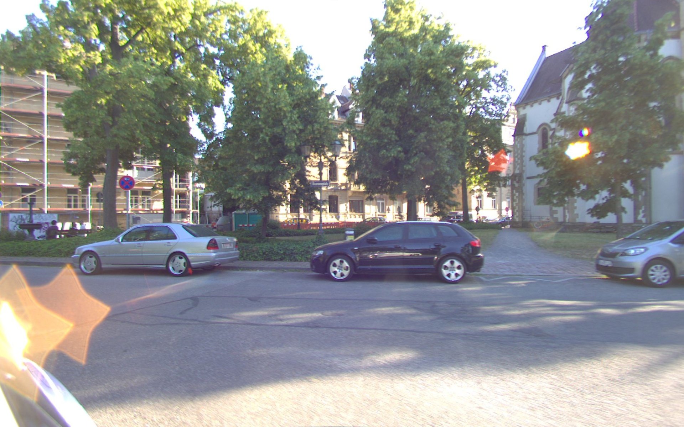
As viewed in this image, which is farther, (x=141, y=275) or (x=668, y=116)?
(x=668, y=116)

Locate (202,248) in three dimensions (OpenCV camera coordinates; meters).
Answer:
(-3.47, 0.91, 9.17)

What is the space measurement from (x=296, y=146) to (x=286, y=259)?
382cm

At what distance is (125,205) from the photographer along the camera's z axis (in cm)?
3440

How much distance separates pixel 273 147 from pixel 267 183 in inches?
48.9

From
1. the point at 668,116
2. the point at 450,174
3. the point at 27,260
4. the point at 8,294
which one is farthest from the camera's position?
the point at 450,174

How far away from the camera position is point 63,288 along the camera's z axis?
7676 millimetres

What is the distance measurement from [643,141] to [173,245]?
1447 cm

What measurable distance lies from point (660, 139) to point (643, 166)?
3.24ft

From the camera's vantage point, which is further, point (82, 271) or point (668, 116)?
point (668, 116)

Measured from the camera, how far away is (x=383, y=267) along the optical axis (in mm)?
8185

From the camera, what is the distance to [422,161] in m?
15.9

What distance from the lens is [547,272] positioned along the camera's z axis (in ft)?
31.5

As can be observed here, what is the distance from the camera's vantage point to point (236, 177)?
42.1ft

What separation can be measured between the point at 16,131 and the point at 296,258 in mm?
33497

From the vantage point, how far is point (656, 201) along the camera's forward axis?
2173cm

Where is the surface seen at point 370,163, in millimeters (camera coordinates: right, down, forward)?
(1471, -2067, 15497)

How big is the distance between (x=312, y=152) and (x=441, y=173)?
20.3ft

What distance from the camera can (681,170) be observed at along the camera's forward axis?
21.4 metres

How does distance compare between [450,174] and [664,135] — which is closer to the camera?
[664,135]

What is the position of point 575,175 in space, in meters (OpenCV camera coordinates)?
(8.18, -1.20, 12.16)

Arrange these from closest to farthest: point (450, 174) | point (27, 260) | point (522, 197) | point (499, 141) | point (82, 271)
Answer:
point (82, 271), point (27, 260), point (450, 174), point (499, 141), point (522, 197)

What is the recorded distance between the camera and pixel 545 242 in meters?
16.5
